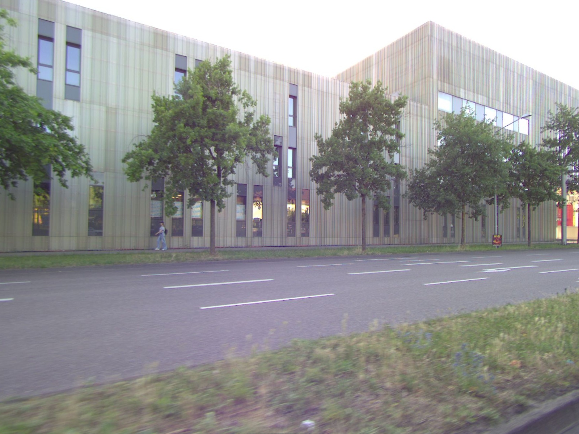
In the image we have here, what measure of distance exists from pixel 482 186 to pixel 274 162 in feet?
54.2

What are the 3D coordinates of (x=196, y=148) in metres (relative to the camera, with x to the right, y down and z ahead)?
(-3.73, -2.62, 14.23)

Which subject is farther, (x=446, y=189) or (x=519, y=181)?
(x=519, y=181)

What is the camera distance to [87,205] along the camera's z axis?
67.4 feet

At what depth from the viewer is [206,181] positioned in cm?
1637

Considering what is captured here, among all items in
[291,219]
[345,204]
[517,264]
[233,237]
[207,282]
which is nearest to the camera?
[207,282]

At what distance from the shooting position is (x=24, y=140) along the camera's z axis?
39.5 feet

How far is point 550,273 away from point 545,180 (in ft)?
109

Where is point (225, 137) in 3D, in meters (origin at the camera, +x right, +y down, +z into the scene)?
(-2.75, -3.28, 15.23)

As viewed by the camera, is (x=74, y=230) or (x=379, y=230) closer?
(x=74, y=230)

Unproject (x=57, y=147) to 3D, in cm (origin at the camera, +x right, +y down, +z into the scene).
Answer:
(-869, -252, 1319)

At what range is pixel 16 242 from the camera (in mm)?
18642

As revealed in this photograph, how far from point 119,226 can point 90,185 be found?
2.78m

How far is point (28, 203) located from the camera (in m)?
18.9

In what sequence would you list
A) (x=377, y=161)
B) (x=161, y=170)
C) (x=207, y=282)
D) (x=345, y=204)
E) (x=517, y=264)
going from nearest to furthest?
(x=207, y=282) → (x=517, y=264) → (x=161, y=170) → (x=377, y=161) → (x=345, y=204)

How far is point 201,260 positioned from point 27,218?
11.0 m

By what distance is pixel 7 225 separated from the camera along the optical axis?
1845 centimetres

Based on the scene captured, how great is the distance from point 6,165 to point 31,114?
4702 millimetres

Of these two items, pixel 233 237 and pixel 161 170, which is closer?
pixel 161 170

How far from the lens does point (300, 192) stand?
92.7 ft

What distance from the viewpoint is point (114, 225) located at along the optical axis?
831 inches

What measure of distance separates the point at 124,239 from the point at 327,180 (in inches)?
505

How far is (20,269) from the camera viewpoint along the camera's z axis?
476 inches
